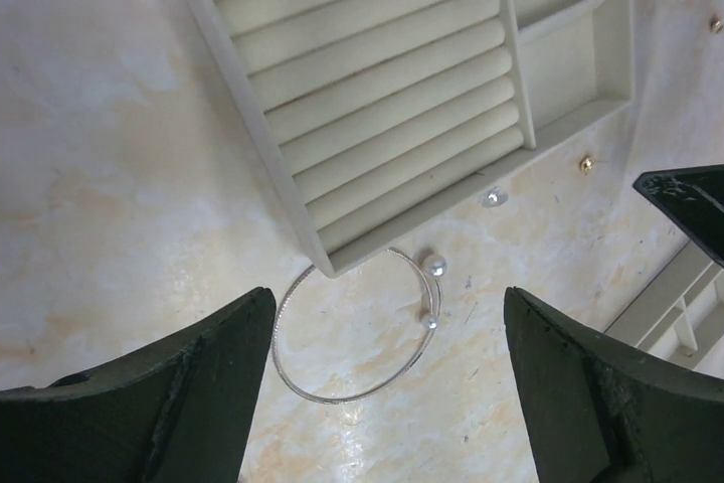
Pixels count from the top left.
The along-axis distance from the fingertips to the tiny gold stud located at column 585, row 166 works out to 16.6 cm.
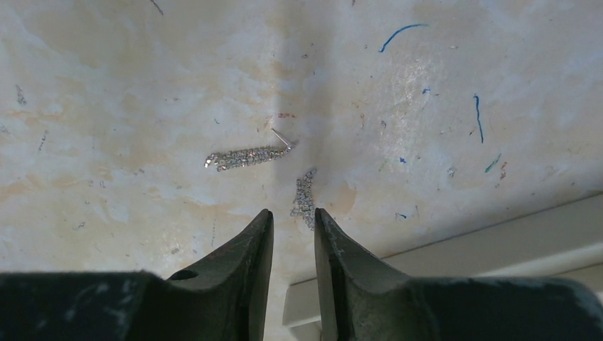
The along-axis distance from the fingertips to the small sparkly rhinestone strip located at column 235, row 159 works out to 2.9 cm.
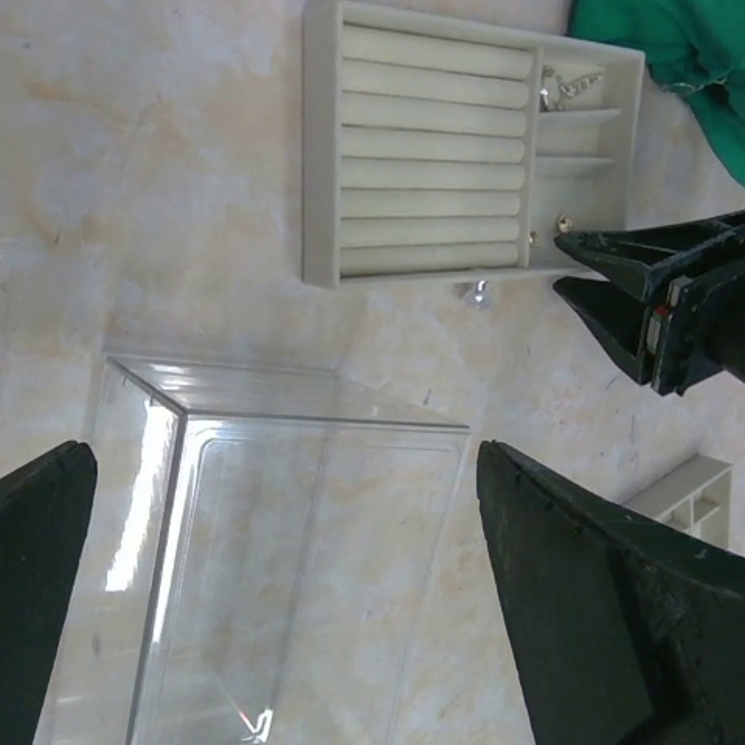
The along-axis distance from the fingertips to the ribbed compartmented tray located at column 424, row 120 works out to 24.8 cm.
